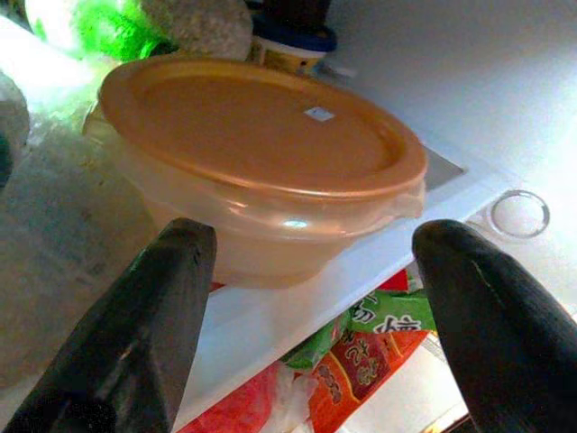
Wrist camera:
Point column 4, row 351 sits 9 cm from the camera.
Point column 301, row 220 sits 11 cm from the camera.
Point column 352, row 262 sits 18 cm from the camera.
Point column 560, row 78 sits 28 cm from the camera.
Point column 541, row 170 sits 30 cm from the camera.
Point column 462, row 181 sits 28 cm from the camera.
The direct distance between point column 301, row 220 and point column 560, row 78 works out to 28 cm.
